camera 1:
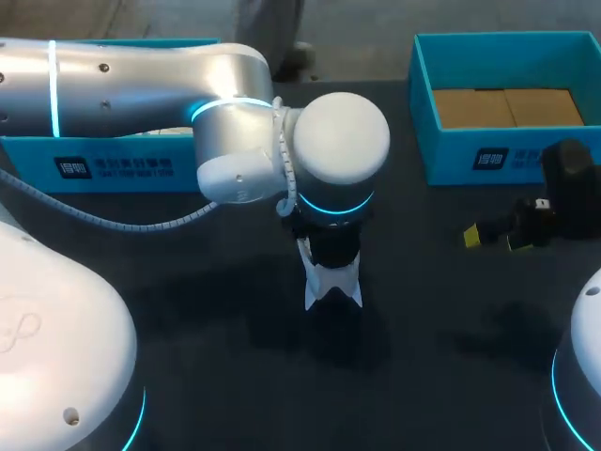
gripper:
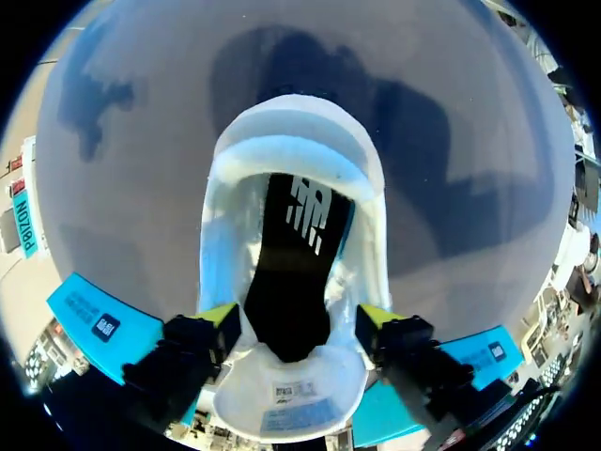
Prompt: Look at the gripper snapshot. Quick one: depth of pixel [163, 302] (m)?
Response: 0.231 m

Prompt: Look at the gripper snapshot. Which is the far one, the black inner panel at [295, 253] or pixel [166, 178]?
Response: pixel [166, 178]

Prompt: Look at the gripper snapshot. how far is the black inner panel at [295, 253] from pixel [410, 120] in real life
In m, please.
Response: 0.148 m

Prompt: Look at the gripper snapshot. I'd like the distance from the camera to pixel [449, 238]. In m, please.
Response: 0.172 m

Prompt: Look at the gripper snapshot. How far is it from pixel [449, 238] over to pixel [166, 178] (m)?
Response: 0.301 m

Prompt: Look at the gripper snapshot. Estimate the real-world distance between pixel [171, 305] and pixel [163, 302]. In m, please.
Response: 0.018 m

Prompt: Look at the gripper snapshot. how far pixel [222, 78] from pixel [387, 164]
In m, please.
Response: 0.161 m

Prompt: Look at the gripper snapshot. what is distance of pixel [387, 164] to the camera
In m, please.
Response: 0.149 m

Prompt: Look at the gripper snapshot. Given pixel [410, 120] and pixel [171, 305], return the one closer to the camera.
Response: pixel [410, 120]

